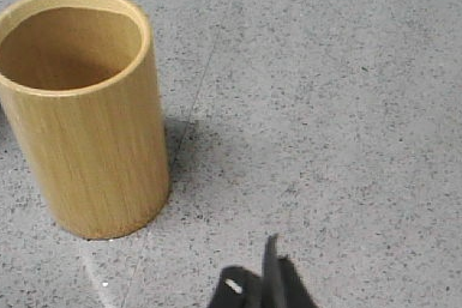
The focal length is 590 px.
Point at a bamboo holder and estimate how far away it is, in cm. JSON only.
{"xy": [69, 62], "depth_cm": 34.8}
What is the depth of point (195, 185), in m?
0.397
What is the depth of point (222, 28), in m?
0.498
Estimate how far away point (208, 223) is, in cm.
37.9
